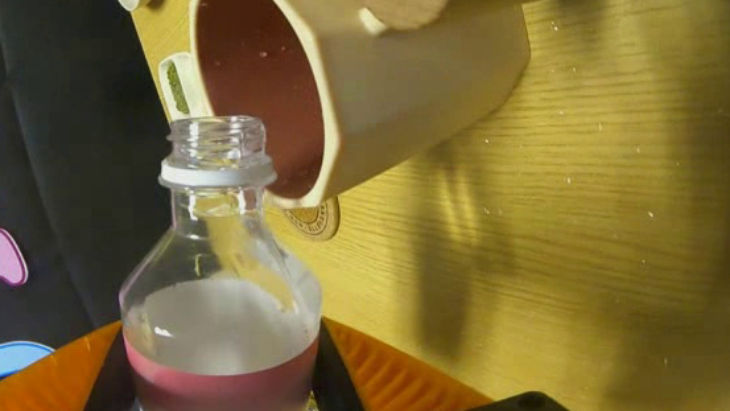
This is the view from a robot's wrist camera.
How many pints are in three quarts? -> There are six pints in three quarts.
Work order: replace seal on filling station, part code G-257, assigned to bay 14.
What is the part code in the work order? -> G-257
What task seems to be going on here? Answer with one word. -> Pouring
Estimate the true distance between the spot at (176,83) and the wooden table at (563,212). -> I'd say 0.441 m.
Which is nearer to the camera, would you say: the point at (33,263) or the round beige coaster at (314,222)? -> The closer one is the round beige coaster at (314,222).
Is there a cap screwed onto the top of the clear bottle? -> No, the top of the bottle is open.
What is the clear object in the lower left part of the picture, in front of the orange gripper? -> A clear plastic bottle
Find the distance between the spot at (176,83) and the camera. -> 0.452 m, roughly.
What is the distance between the camera and the wooden table at (563,212)? -> Around 0.192 m.
